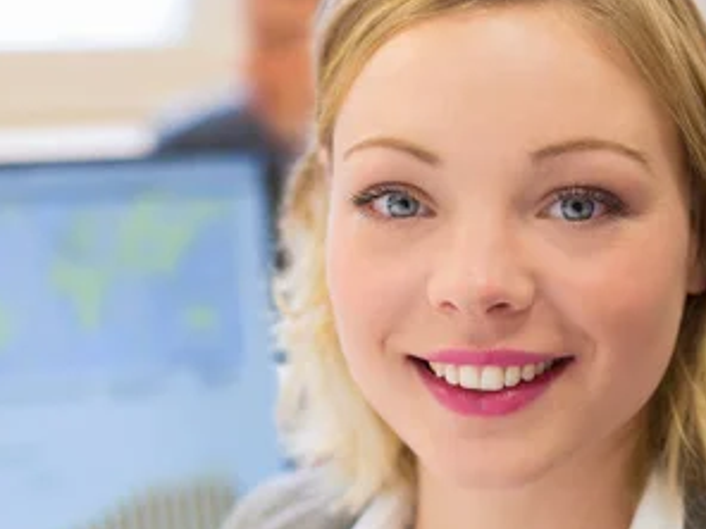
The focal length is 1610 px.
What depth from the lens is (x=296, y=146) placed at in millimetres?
1503

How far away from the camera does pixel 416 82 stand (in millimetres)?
803

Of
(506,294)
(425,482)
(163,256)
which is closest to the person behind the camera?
(506,294)

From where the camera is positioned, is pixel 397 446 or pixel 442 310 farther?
pixel 397 446

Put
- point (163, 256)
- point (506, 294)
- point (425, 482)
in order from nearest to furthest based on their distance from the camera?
point (506, 294)
point (425, 482)
point (163, 256)

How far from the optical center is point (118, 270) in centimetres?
118

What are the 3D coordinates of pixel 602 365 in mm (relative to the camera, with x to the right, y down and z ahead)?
(121, 49, 789)

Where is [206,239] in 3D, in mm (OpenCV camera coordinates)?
(-111, -19, 1214)

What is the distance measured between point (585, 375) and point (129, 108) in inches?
98.2

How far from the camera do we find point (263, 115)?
2.67 metres

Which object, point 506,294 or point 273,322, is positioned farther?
point 273,322

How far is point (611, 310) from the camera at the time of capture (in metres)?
0.78

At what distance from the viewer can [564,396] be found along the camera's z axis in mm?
794

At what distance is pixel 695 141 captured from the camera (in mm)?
810

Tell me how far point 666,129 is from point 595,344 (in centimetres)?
11

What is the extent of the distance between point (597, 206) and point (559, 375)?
85 mm

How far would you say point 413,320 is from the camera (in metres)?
0.81

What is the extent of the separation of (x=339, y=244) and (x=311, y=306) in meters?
0.17

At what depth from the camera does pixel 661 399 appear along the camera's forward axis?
0.88 m

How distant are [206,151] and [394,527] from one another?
1.21 feet

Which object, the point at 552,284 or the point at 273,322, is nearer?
the point at 552,284

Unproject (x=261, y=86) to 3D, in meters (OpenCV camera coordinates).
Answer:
(-0.15, -0.29, 2.64)

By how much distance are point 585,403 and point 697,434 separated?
0.33 feet
